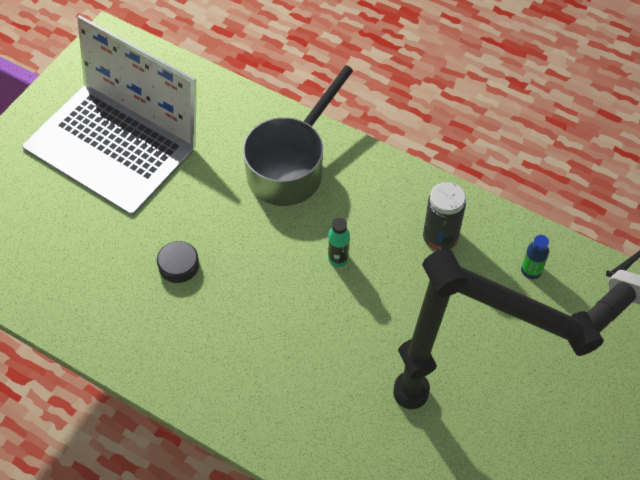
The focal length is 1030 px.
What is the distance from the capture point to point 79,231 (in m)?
2.179

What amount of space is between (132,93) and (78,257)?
0.398 m

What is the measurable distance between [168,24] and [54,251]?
1714 millimetres

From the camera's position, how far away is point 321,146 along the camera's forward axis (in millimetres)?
2185

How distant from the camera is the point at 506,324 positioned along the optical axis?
2062 millimetres

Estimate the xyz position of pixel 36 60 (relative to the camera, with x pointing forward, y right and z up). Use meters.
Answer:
(3.582, -0.987, 0.625)

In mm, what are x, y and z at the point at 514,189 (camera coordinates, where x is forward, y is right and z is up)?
(3292, 622, 162)

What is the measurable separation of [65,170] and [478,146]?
157.2 centimetres

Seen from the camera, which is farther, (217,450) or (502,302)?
(217,450)

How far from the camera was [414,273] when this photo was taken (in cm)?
212.5

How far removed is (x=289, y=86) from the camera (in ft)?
11.548

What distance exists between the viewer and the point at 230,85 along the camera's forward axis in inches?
94.22

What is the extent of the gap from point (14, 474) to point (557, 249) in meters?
1.595

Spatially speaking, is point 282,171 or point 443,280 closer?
point 443,280

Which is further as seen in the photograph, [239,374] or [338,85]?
[338,85]

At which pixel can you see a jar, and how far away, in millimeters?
[444, 216], 2041 millimeters

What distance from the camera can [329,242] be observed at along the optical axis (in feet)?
6.804

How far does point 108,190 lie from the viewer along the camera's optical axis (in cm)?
222.1
